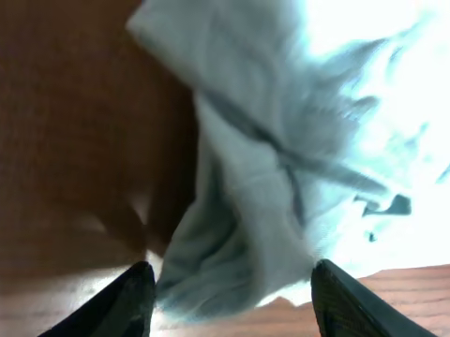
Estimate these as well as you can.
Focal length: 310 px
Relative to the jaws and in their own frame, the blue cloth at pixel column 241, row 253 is 0.1 in to the right, 0.0 in up and 0.4 in forward.
